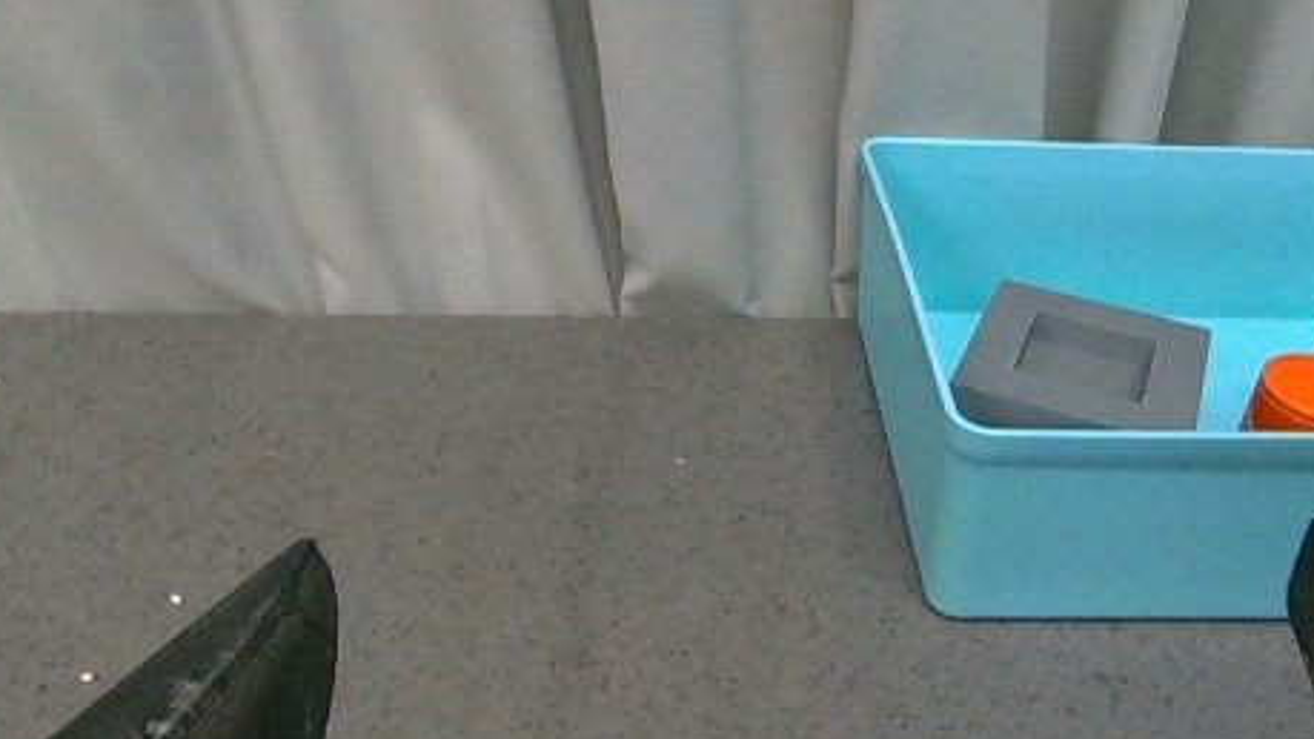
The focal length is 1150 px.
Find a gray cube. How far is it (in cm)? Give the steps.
Location: (1052, 356)
Edge pixels: (969, 346), (1197, 400)
Size in the image = √((1197 - 969)² + (400 - 346)²) = 234 px
Actual size ≈ 8.8 cm
Distance from the camera = focal length · actual size / size in the image = 1150 · 8.8 / 234 = 43.2 cm
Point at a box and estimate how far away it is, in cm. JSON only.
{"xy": [1026, 542], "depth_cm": 41.8}
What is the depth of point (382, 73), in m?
0.554
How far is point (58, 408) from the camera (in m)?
0.550
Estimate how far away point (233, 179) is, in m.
0.587
